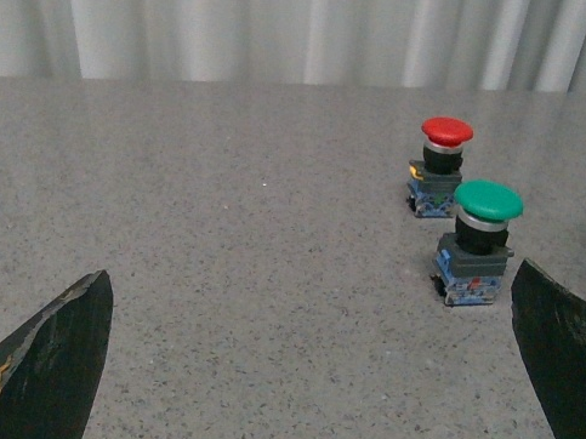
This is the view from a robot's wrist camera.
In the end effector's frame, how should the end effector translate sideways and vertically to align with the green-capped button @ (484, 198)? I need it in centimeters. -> right by 12.1cm; down by 8.2cm
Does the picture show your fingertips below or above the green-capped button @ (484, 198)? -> below
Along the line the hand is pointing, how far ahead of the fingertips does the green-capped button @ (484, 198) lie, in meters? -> 0.157m
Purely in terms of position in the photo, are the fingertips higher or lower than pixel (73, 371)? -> higher
